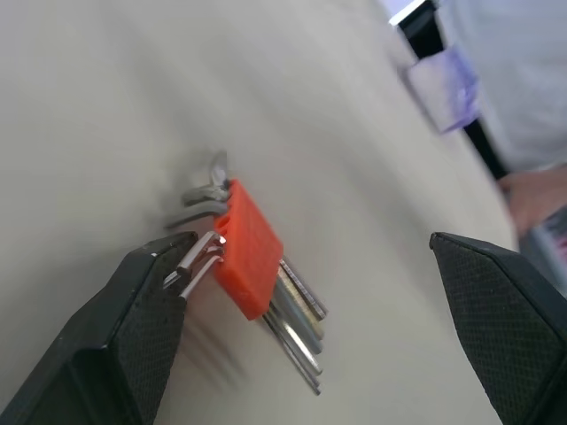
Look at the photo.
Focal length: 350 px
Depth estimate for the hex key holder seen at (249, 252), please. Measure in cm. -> The depth is 9.8 cm.
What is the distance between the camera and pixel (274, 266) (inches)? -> It's roughly 4.2 in from the lens.
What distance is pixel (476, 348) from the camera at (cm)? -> 7.9 cm.
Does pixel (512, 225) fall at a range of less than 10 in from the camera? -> no
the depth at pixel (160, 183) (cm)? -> The camera is 11.1 cm from pixel (160, 183).
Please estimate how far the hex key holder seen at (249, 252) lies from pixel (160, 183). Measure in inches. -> Close to 1.5 in.
